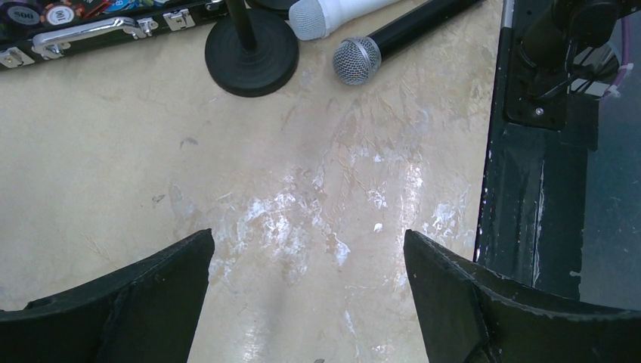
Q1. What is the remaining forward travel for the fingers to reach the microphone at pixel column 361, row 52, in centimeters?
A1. 24.9 cm from the fingertips.

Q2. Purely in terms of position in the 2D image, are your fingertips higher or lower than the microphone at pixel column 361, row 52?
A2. In the 2D image, the fingertips appear lower than the microphone at pixel column 361, row 52.

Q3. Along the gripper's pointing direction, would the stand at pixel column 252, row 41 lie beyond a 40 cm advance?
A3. no

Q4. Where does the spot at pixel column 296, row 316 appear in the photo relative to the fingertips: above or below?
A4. The spot at pixel column 296, row 316 appears below the fingertips in the photo.

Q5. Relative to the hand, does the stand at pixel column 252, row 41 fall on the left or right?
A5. Confirmed: left.

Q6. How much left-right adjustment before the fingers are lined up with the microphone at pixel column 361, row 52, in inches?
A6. That's 1.8 in right.

